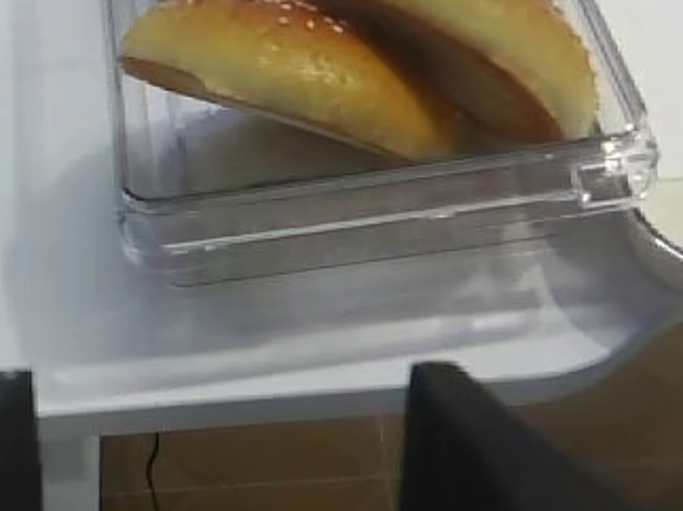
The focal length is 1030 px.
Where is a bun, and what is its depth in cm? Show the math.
Location: (269, 55)
Edges: (139, 18), (456, 111)
Size in pixels = sqrt((456 - 139)^2 + (111 - 18)^2) = 330 px
True size: about 8.2 cm
Depth = focal length * true size / size in pixels = 1030 * 8.2 / 330 = 25.6 cm
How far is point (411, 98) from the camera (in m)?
0.25
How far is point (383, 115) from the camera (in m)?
0.24
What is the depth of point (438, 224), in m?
0.26
